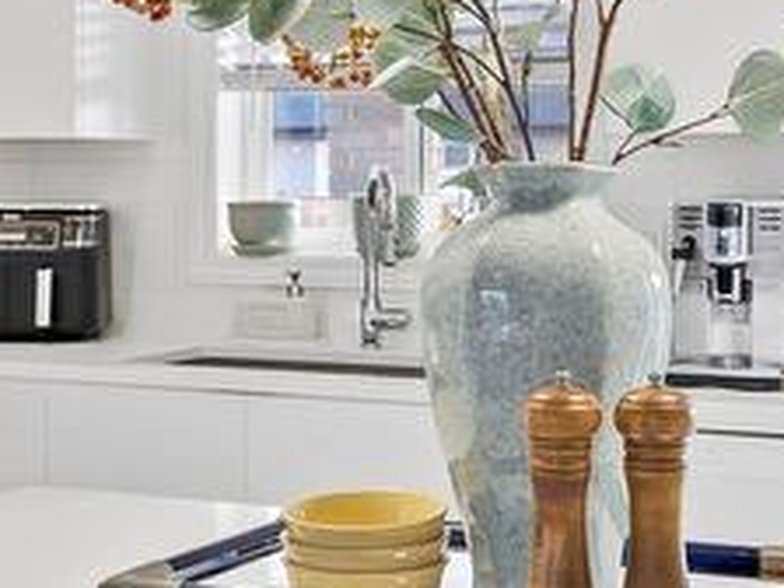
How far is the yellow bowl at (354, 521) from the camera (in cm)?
113.2
